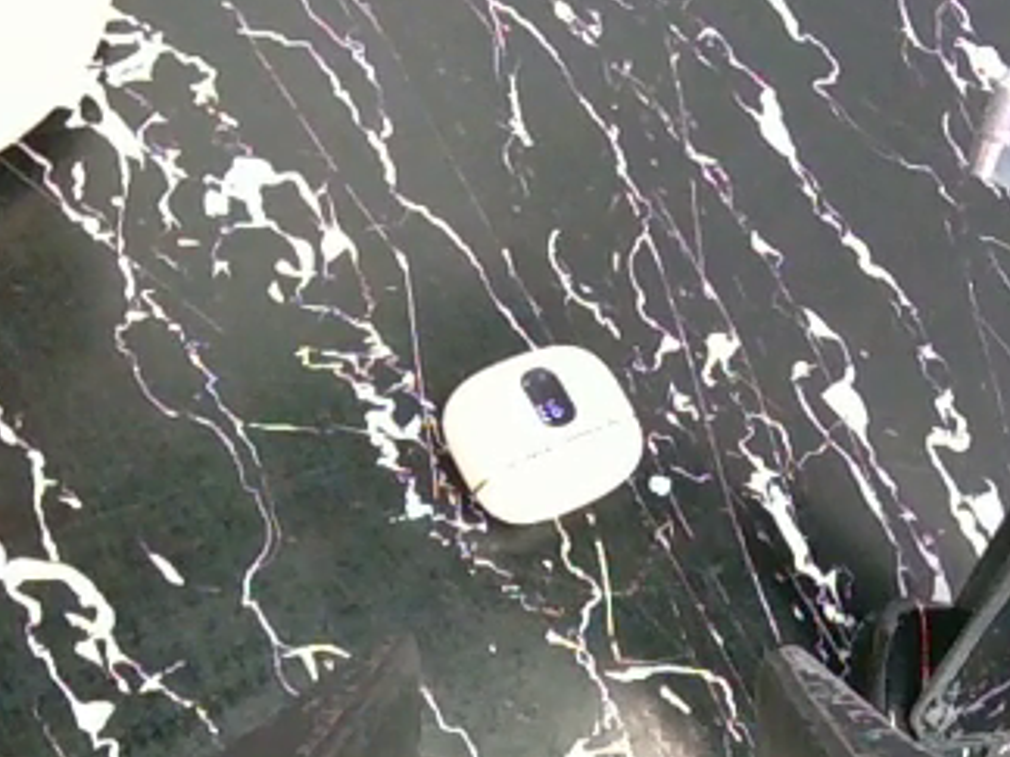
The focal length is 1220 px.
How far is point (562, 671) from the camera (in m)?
0.332
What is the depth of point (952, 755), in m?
0.363
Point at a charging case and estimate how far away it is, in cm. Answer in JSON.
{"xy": [543, 434], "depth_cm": 32.7}
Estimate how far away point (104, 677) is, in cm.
28.6
